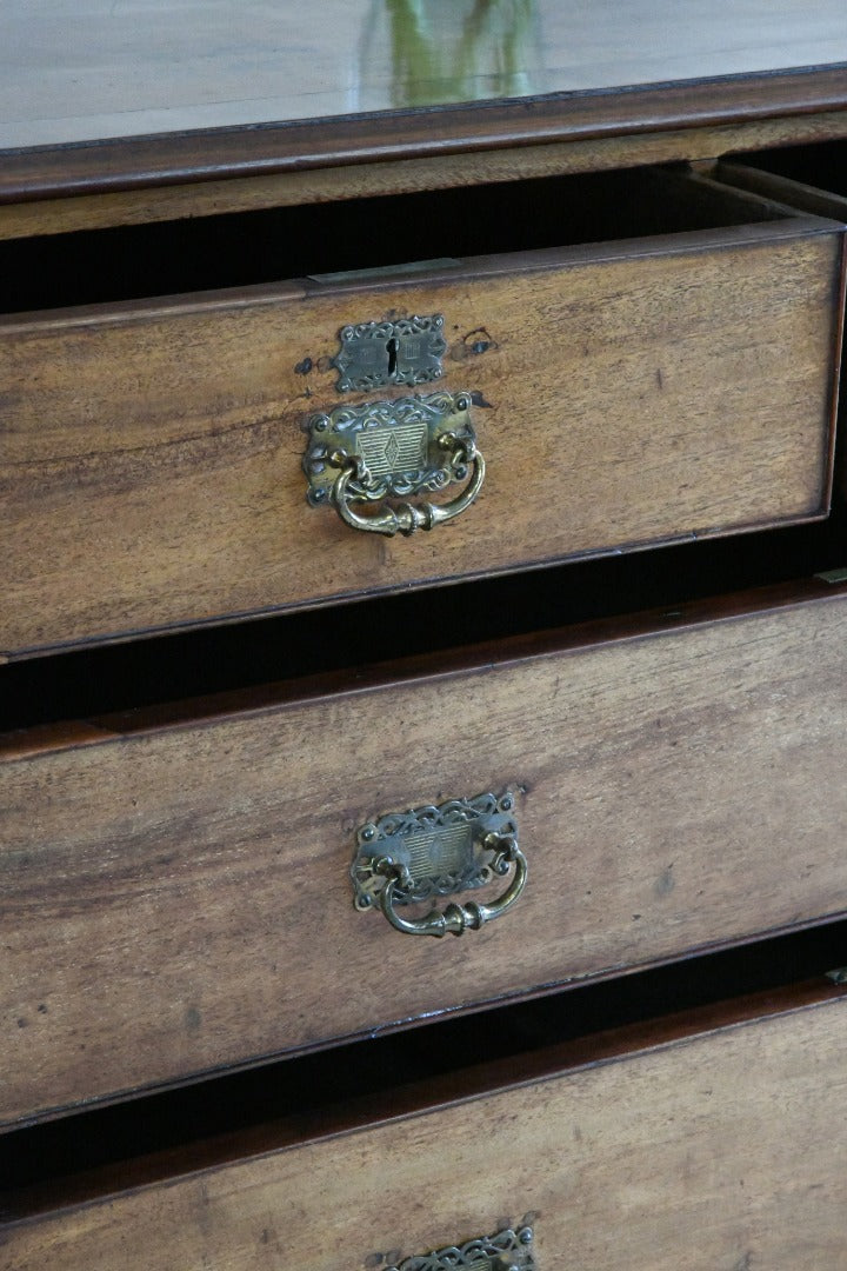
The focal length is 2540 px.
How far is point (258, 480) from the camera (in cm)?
134.3
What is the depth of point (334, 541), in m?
1.383
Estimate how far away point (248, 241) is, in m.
1.769
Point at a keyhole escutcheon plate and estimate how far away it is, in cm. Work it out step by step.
Location: (389, 352)
Edges: (335, 365), (445, 340)
Span in pixels = √((445 − 335)² + (365 − 340)²) = 113 px
Physical span ≈ 5.9 cm
Distance = focal length × physical span / span in pixels = 2540 × 5.9 / 113 = 132.6 cm
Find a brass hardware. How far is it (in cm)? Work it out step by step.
Location: (394, 460)
Edges: (304, 471), (478, 450)
Span in pixels = √((478 − 304)² + (471 − 450)²) = 175 px
Physical span ≈ 9.4 cm
Distance = focal length × physical span / span in pixels = 2540 × 9.4 / 175 = 136.4 cm
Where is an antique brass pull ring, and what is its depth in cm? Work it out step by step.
Location: (409, 511)
Edges: (335, 508), (484, 477)
Span in pixels = √((484 − 335)² + (508 − 477)²) = 152 px
Physical span ≈ 8.2 cm
Distance = focal length × physical span / span in pixels = 2540 × 8.2 / 152 = 137.0 cm
